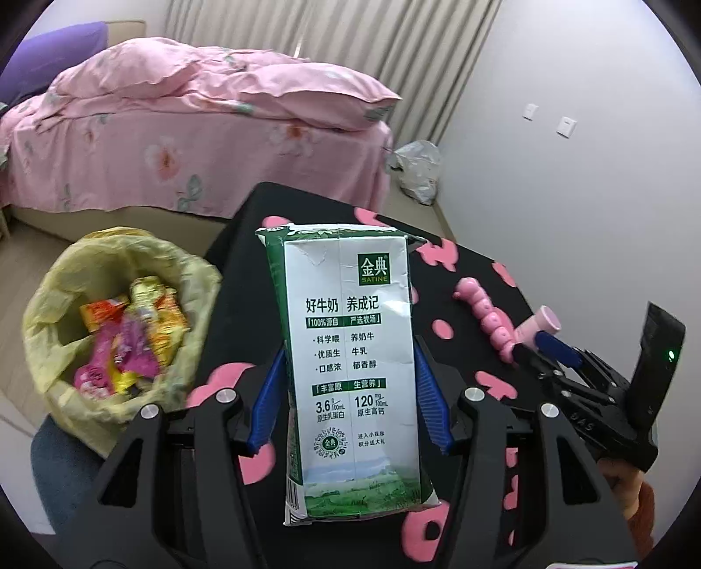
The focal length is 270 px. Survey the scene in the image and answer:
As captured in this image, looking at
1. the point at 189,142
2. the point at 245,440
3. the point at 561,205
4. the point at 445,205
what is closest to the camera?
the point at 245,440

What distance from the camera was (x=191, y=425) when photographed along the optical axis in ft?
0.212

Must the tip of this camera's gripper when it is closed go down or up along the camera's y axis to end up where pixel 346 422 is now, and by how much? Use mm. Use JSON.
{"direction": "down", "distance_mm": 23}

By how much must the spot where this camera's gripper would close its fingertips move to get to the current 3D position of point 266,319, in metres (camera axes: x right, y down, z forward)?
(-0.068, -0.001, 0.090)

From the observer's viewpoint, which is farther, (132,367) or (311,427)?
(132,367)

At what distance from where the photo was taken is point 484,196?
4.211ft

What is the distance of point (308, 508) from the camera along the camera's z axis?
0.083m

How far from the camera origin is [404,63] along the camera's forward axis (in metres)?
1.578

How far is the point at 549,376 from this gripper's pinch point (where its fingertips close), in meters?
0.157

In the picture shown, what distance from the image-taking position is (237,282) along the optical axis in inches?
9.22

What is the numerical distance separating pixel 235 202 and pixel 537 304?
1.036 metres

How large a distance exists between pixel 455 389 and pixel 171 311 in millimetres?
238

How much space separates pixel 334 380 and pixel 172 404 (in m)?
0.147

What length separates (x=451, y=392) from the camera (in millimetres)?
80

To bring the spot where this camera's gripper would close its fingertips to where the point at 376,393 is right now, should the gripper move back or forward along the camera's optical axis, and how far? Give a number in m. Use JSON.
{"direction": "back", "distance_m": 0.028}

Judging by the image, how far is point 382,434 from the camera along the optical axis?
9.8 cm

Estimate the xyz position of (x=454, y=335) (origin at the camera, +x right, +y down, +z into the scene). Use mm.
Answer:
(131, 68, 303)

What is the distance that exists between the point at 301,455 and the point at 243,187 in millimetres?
558

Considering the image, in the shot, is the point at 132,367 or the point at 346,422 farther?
the point at 132,367

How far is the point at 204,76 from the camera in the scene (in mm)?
404

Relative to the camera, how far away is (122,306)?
0.766 ft

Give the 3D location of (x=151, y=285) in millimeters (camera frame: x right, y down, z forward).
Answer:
(-217, 7, 241)

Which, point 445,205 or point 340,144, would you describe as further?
point 445,205

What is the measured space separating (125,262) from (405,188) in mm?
1870

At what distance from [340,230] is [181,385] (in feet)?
0.545

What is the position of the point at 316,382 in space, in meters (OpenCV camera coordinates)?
(-0.012, 0.040, 0.100)

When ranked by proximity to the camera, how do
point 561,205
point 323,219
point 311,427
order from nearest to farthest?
point 311,427 → point 323,219 → point 561,205
